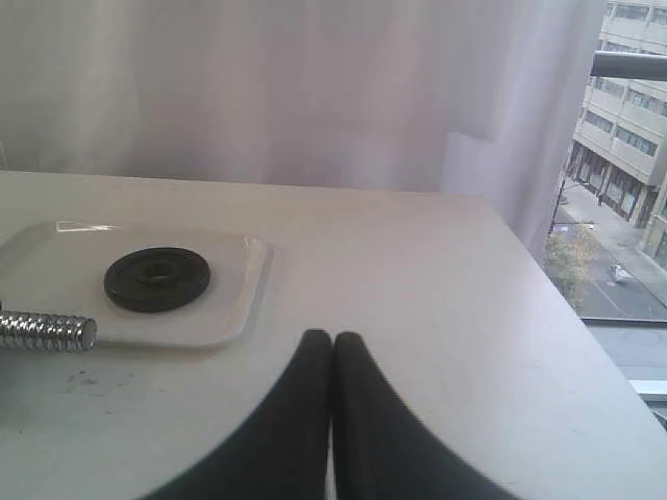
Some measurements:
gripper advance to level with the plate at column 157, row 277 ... 0.34 metres
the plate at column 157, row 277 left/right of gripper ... left
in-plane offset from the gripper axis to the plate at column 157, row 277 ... left: 0.16 metres; down: 0.14 metres
